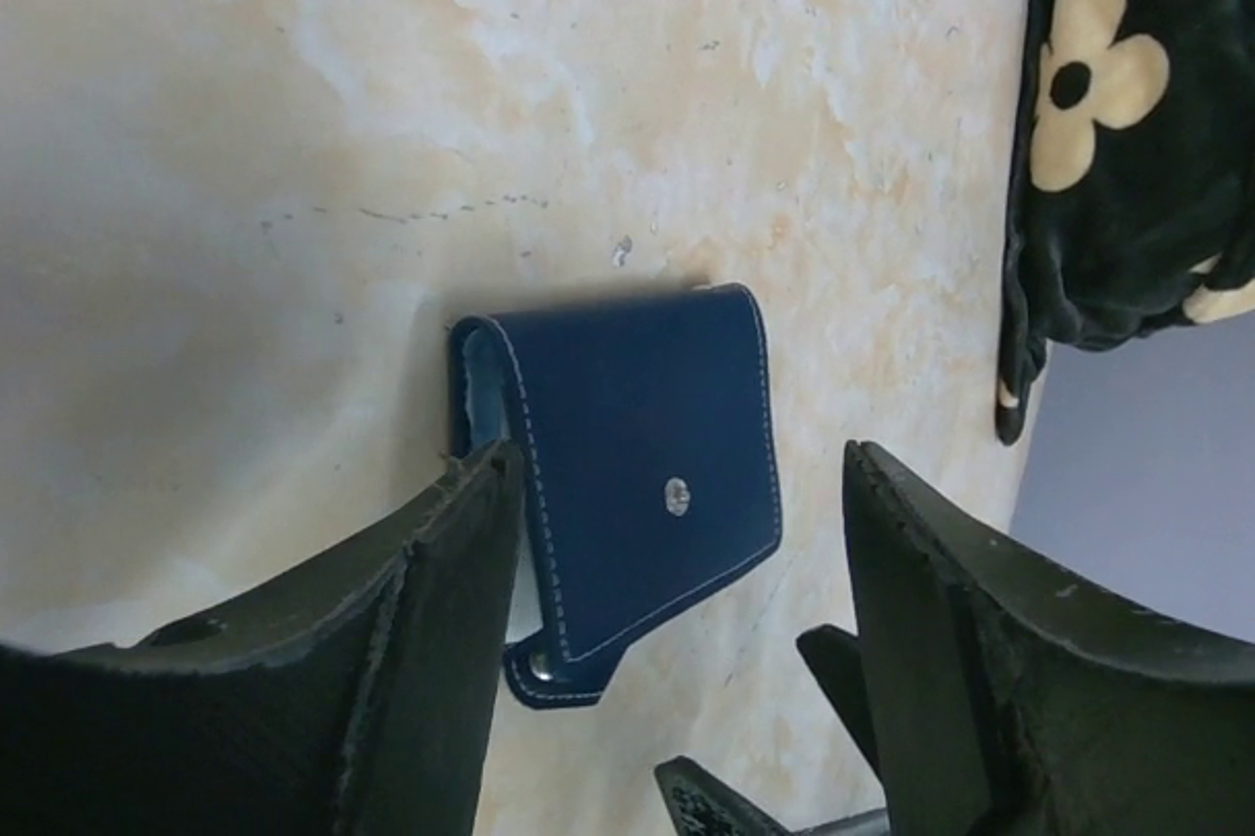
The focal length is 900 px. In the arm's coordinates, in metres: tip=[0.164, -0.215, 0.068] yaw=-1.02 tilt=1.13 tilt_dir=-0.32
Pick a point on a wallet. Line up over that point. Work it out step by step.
Wallet: at (618, 382)
Where the gripper would land: (482, 411)
Error right in the image ≈ 0.033 m
Error up in the image ≈ -0.002 m
Image right, in the arm's axes = (cos(yaw), sin(yaw)) = (cos(-1.02), sin(-1.02)) = (0.523, -0.852)
Image up, in the arm's axes = (-sin(yaw), cos(yaw)) = (0.852, 0.523)
Move = error right × image right + error up × image up = 0.033 × (0.523, -0.852) + (-0.002) × (0.852, 0.523) = (0.016, -0.029) m
Target = tip + move = (0.164, -0.215) + (0.016, -0.029) = (0.180, -0.244) m
Distance to move = √(0.016² + (-0.029)²) = 0.033 m
Lined up to begin with (within 0.02 m)? 0.033 ≥ 0.02, so no
